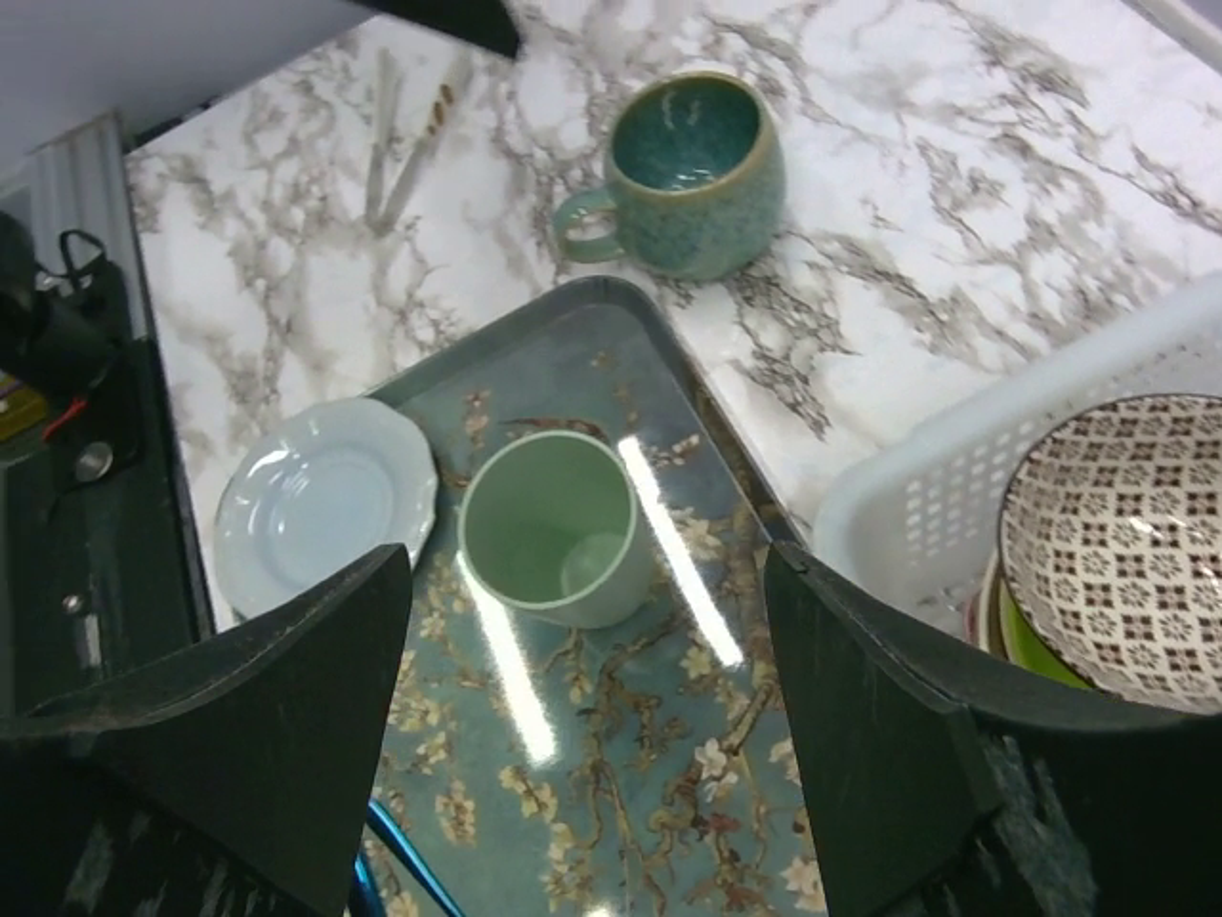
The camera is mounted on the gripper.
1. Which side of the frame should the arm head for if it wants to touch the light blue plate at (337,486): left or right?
Left
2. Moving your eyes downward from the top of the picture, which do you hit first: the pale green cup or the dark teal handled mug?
The dark teal handled mug
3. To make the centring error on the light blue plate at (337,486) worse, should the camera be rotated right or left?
Right
